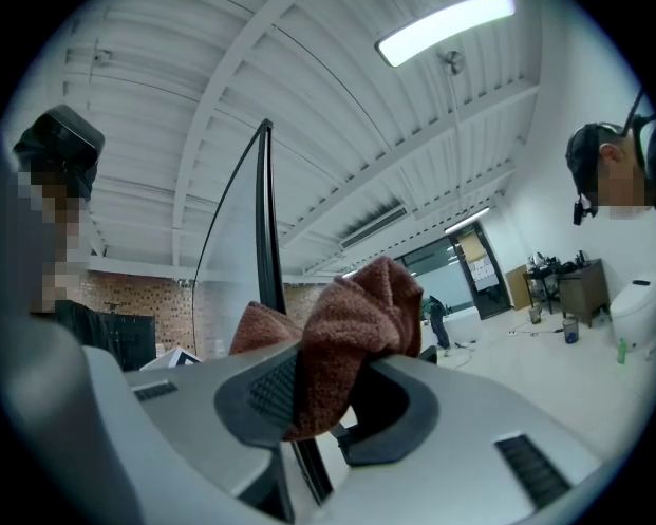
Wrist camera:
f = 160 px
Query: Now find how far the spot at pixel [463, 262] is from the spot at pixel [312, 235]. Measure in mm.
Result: 3963 mm.
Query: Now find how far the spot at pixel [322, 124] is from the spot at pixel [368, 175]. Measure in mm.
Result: 790 mm.
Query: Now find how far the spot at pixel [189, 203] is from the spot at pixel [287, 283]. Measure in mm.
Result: 2949 mm.
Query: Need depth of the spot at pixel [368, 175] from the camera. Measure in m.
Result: 1.704 m.
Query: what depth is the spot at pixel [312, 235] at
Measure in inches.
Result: 116.7 in.
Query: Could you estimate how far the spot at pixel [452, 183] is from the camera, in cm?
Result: 220.7 cm.
